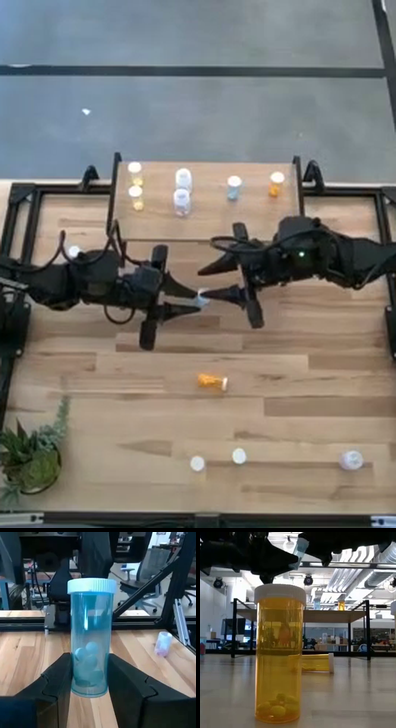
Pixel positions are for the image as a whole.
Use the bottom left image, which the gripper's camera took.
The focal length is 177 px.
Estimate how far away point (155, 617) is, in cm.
64.5
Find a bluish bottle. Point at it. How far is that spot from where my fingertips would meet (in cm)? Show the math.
Where the fingertips would meet: pixel (91, 662), depth ~ 11.0 cm
Bluish bottle: pixel (90, 641), depth ~ 9.5 cm
Ahead = object depth - fingertip depth = 9.5 - 11.0 = -1.5 cm
Right of the fingertips ~ -0.2 cm
Down from the fingertips ~ -1.4 cm
Distance = sqrt(ahead**2 + right**2 + down**2) = sqrt((-1.5)**2 + (-0.2)**2 + (-1.4)**2) = 2.1 cm
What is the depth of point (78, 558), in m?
0.149
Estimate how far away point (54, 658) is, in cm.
45.9
